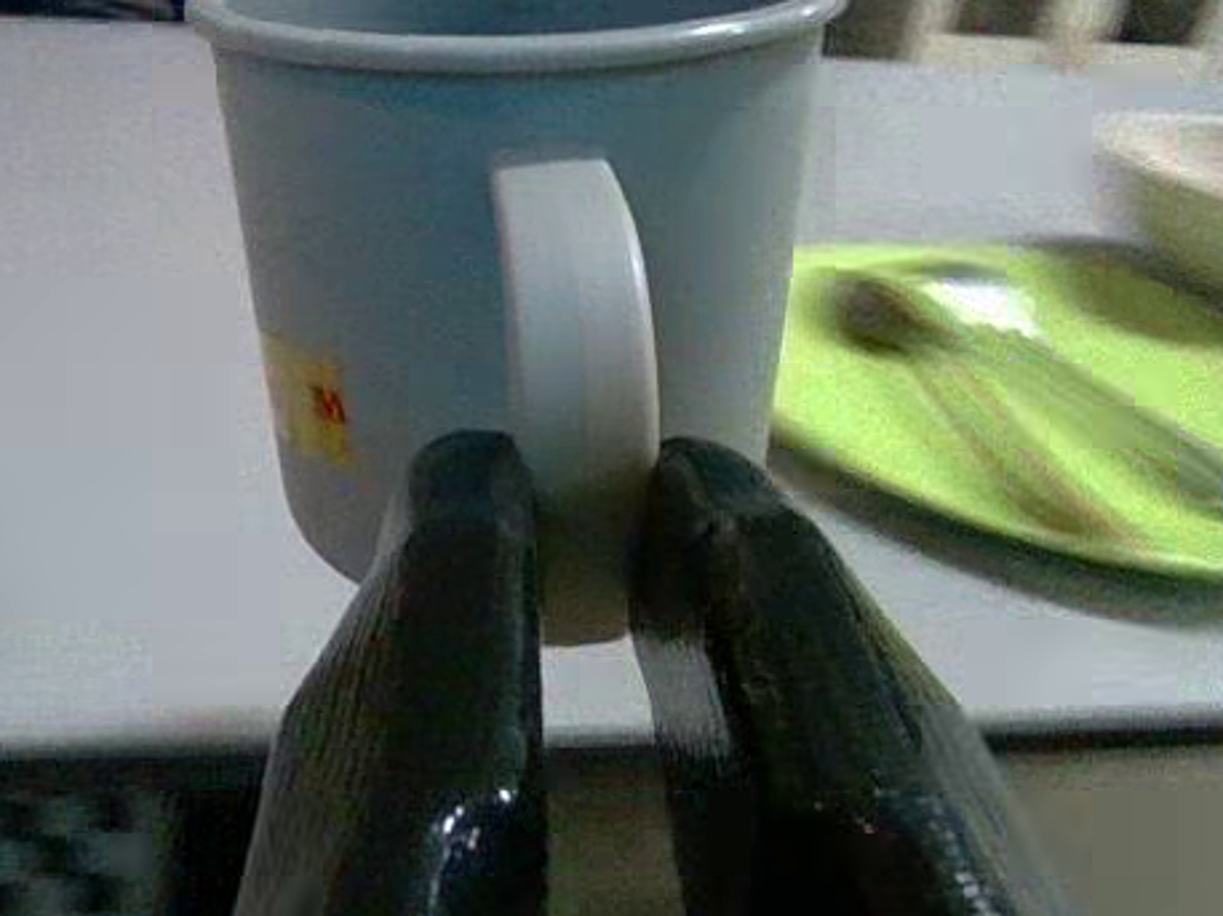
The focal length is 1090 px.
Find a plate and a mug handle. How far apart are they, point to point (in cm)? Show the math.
Plate: at (853, 407), depth ≈ 36.3 cm
Mug handle: at (580, 324), depth ≈ 9.1 cm
Gap in the image plane ≈ 11.3 cm
Depth gap = 36.3 − 9.1 = 27.2 cm
Distance = √(gap in the image plane² + depth gap²) = √(11.3² + 27.2²) = 29.5 cm
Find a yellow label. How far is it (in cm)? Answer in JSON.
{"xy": [308, 391], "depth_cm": 14.2}
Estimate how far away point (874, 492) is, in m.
0.322
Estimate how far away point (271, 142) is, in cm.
12.6
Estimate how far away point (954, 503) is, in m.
0.311
